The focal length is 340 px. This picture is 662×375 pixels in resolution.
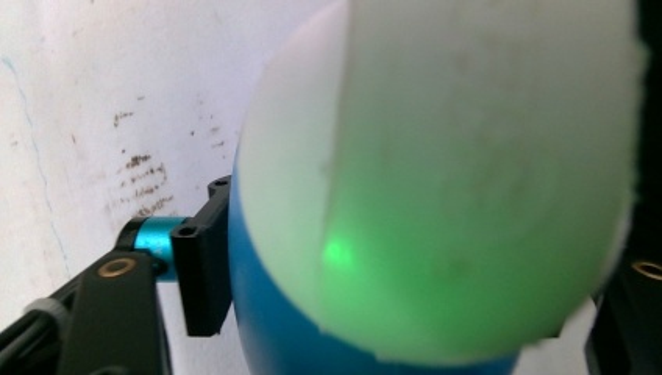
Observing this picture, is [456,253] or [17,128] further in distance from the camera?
[17,128]

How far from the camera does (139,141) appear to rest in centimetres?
22.3

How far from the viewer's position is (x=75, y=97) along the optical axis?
22.9 cm

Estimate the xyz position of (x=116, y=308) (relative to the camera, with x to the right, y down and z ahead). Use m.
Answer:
(-0.039, 0.023, 0.062)

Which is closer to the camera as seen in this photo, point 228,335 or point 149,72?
point 228,335

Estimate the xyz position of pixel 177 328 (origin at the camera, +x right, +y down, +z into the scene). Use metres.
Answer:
(-0.091, 0.085, 0.201)

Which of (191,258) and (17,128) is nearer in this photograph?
(191,258)

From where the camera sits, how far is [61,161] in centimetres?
22.1

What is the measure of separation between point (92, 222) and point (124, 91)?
0.090 metres

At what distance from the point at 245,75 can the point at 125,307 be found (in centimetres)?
19.6

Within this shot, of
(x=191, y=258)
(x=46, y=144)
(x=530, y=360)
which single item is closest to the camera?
(x=191, y=258)

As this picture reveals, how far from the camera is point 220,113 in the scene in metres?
0.226

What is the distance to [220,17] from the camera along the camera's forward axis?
0.240m

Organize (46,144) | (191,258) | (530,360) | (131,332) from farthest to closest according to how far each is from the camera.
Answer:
(46,144)
(530,360)
(191,258)
(131,332)

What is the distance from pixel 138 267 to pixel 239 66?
0.189 m

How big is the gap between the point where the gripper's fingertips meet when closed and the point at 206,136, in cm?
14.9

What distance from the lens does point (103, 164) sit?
0.724 ft

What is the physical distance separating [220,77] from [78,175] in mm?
113

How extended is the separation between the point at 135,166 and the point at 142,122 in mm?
30

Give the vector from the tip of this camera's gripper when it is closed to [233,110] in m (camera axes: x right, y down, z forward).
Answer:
(-0.075, -0.058, 0.114)

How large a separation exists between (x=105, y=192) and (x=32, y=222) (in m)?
0.049

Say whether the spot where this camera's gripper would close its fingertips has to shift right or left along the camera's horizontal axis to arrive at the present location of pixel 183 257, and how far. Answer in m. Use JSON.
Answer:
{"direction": "left", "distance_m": 0.046}

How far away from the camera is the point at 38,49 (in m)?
0.236

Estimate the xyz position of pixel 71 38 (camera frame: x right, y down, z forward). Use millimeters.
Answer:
(-183, -105, 238)

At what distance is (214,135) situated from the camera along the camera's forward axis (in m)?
0.224

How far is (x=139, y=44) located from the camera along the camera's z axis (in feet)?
0.775

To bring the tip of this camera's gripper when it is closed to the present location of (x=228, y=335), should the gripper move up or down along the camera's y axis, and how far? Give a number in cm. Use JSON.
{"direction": "down", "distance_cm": 8.2}
